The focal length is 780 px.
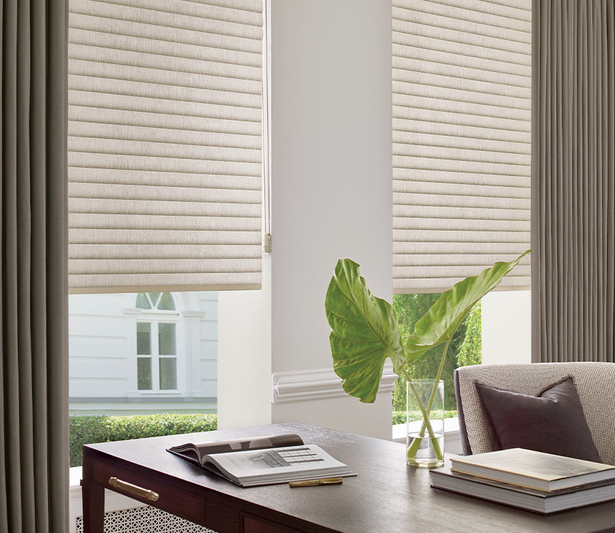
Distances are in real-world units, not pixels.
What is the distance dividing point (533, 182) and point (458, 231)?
1.35 ft

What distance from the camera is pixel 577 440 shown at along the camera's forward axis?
86.8 inches

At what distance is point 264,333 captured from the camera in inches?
102

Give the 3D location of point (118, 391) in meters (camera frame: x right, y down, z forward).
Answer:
(-1.14, 0.75, 4.69)

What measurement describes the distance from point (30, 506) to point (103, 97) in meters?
1.20

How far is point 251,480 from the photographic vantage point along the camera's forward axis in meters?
1.65

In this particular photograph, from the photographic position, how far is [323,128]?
270 cm

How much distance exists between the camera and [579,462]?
156 cm

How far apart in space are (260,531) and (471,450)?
0.96 metres

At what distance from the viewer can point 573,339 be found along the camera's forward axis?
3.40 m

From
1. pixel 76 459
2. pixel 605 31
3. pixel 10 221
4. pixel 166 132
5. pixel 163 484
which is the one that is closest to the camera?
pixel 163 484

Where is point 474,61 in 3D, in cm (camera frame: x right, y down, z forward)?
(70, -86, 326)

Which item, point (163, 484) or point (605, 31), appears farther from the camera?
point (605, 31)

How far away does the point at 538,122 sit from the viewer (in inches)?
130

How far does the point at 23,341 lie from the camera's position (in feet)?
6.91

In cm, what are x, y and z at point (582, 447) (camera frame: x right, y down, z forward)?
(78, 51, 220)

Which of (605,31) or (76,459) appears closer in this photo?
(605,31)

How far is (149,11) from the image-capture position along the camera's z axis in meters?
2.46

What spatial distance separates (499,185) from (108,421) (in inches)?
104

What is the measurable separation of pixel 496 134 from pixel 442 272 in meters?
0.68

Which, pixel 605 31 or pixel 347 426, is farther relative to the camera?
pixel 605 31

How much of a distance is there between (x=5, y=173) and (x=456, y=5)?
196 cm

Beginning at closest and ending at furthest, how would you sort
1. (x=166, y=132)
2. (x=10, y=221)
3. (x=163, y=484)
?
1. (x=163, y=484)
2. (x=10, y=221)
3. (x=166, y=132)
